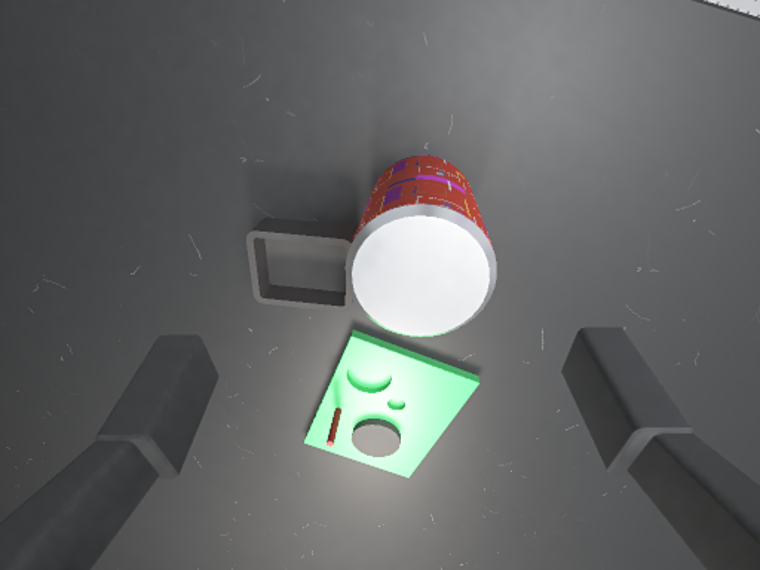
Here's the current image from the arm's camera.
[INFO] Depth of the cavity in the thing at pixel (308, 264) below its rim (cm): 2 cm
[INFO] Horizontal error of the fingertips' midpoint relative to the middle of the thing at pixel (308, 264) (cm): 11 cm
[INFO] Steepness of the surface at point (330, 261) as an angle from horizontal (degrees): 0 deg
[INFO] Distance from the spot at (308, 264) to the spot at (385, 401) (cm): 16 cm
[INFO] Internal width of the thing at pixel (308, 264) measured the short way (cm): 5 cm
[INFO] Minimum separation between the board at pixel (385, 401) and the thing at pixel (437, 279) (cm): 9 cm
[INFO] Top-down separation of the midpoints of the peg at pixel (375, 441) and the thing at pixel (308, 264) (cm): 21 cm
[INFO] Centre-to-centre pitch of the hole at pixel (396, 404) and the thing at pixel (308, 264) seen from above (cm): 17 cm
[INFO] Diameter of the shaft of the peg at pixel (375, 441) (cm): 5 cm
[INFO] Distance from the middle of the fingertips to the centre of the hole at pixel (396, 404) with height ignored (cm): 23 cm
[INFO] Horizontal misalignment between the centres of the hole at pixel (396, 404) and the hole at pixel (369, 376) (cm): 4 cm
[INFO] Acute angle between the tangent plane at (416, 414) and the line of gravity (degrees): 90 deg
